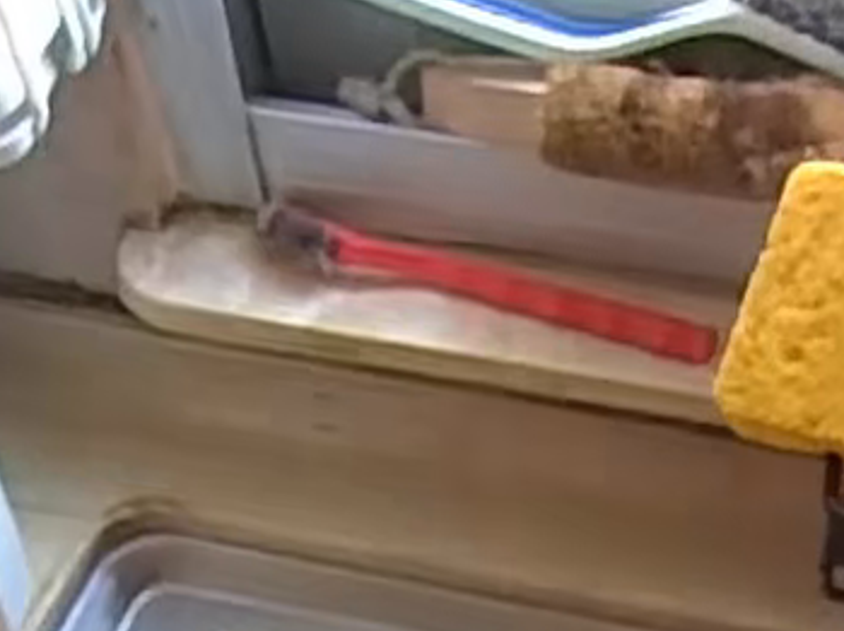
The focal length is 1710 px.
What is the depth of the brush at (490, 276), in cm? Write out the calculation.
Opposite edges: (259, 225), (717, 351)
Real span across the view: about 16.4 cm
Span in the image = sqrt((717 - 259)^2 + (351 - 225)^2) = 475 px
Distance from the camera = focal length * real span / span in the image = 1710 * 16.4 / 475 = 59.0 cm
